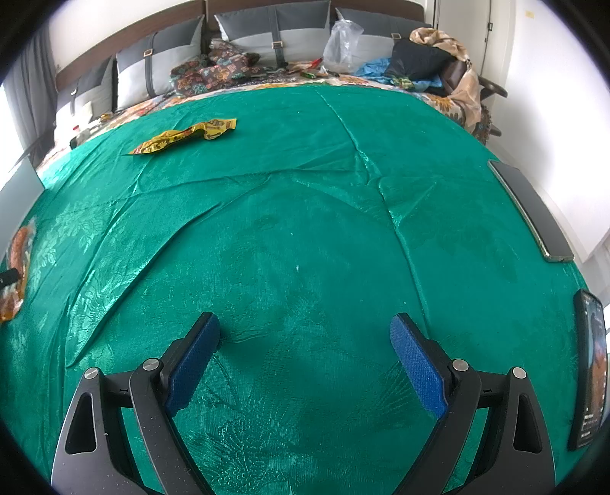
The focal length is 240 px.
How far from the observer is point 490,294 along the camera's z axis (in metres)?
0.118

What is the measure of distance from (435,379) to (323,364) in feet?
0.180

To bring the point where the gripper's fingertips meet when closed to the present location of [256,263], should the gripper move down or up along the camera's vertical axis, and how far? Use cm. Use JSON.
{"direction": "up", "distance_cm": 3.0}

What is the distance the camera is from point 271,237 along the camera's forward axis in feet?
0.490

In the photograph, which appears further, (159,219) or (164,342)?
(159,219)

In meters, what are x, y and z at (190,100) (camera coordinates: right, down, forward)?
(-0.404, -0.550, 0.653)

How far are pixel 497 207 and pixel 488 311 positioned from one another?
0.126 m

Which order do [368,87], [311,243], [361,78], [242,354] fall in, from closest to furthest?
1. [242,354]
2. [311,243]
3. [368,87]
4. [361,78]

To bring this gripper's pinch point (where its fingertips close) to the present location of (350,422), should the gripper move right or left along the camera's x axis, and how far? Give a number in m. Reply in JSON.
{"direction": "right", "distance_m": 0.021}

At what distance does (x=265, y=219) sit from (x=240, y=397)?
0.368 feet

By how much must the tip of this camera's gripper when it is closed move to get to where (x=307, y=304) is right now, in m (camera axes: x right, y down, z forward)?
(0.002, -0.009, -0.008)

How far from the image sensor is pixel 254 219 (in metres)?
0.159

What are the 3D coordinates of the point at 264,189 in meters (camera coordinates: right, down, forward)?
(-0.029, -0.050, 0.180)

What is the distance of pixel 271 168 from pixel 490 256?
0.644ft

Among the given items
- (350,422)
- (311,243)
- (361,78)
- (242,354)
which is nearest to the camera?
(350,422)

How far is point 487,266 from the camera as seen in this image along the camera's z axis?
0.430 feet

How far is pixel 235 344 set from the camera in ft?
0.354

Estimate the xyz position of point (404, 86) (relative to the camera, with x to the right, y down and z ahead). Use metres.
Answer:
(0.394, -0.634, 0.674)

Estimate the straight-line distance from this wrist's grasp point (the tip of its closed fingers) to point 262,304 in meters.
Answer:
0.025

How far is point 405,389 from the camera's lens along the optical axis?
0.091 m

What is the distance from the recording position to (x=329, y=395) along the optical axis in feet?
0.304

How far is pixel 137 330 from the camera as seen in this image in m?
0.109

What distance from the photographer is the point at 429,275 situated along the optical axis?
130mm

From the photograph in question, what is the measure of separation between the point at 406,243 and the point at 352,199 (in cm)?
5.2

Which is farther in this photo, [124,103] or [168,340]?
[124,103]

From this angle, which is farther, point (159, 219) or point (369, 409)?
point (159, 219)

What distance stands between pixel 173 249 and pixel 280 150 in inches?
5.53
